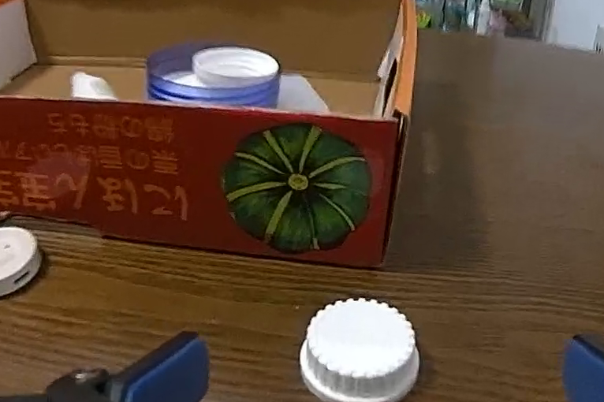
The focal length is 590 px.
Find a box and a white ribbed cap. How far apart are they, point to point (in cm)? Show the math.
Box: pixel (253, 182), depth ≈ 22.6 cm
White ribbed cap: pixel (358, 356), depth ≈ 18.6 cm
Offset across the image ≈ 7.2 cm
Depth offset = 22.6 - 18.6 = 4.0 cm
Total distance = √(offset across the image² + depth offset²) = √(7.2² + 4.0²) = 8.2 cm
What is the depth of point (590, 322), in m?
0.233
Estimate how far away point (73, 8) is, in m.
0.409
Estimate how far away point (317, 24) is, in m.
0.416
